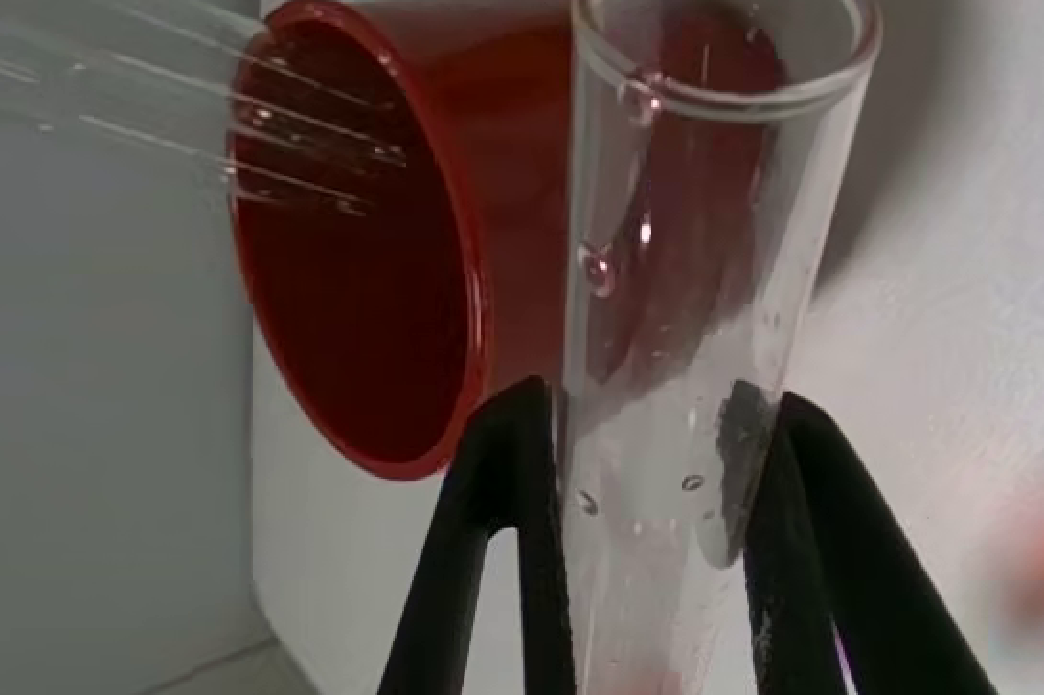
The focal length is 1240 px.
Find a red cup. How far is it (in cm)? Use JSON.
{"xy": [410, 293], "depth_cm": 25.4}
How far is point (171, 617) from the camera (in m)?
0.541
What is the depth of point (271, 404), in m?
0.484
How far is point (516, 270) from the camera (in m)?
0.189
